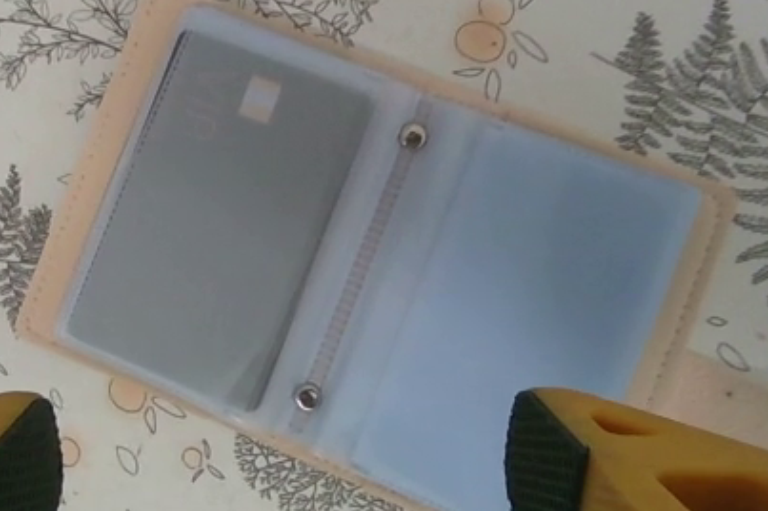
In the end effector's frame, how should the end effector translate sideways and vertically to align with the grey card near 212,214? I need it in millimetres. 18 left / 27 down
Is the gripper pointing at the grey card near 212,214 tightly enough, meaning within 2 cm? No.
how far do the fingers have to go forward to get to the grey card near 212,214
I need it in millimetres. 97
